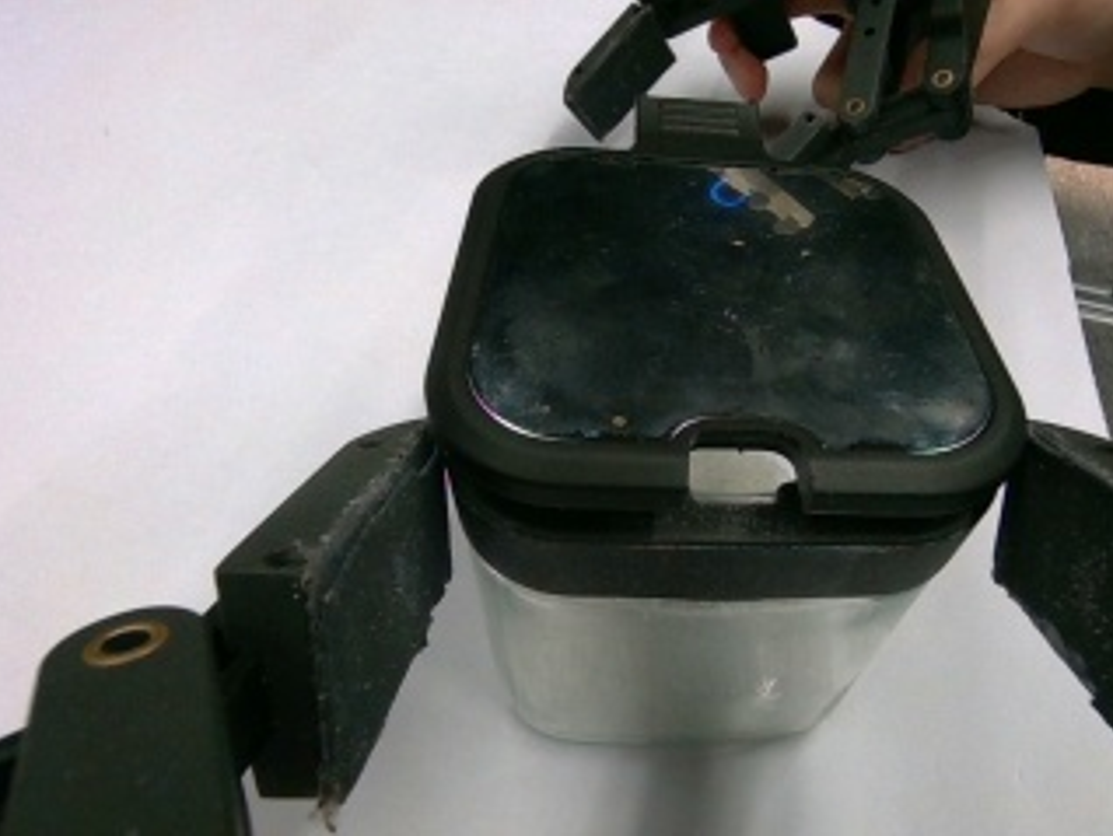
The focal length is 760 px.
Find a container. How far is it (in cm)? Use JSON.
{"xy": [712, 320], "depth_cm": 8.6}
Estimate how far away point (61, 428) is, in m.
0.191
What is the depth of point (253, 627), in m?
0.064
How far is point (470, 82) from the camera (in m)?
0.314
